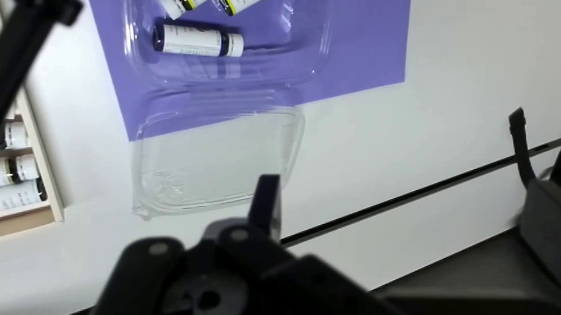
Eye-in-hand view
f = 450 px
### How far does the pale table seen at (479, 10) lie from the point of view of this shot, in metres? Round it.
Approx. 0.54 m

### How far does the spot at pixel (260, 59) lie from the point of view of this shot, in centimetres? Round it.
Approx. 46 cm

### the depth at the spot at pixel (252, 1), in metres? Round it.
Approx. 0.41 m

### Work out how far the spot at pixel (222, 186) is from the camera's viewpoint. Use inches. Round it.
Approx. 21 in

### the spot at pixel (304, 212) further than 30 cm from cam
Yes

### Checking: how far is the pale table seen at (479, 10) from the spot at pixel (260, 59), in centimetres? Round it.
Approx. 29 cm

